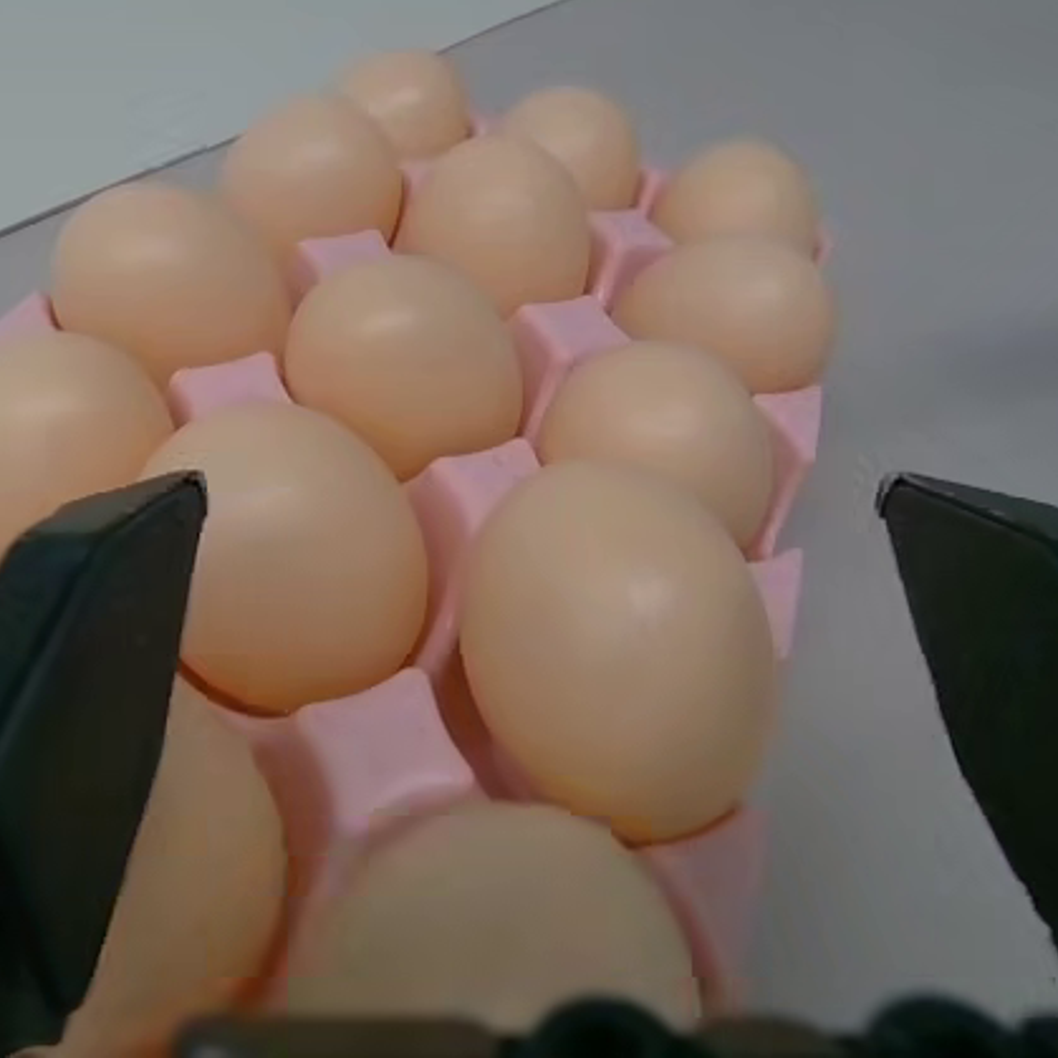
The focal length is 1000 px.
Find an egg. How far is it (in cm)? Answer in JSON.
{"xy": [503, 912], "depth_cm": 9.8}
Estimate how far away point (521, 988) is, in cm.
9.1
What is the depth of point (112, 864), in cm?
7.5
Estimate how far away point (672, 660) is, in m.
0.11
